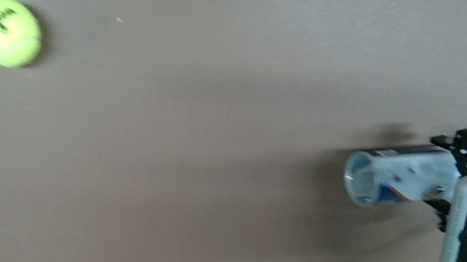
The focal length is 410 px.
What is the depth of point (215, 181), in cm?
56.9
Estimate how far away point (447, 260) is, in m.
0.466
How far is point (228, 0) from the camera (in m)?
0.491
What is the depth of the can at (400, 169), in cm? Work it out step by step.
Real size ≈ 7.6 cm
Endpoints: (399, 148), (403, 201)
Size in the image = √((403 - 399)² + (201 - 148)²) = 53 px
Distance from the camera = focal length · real size / size in the image = 410 · 7.6 / 53 = 58.8 cm
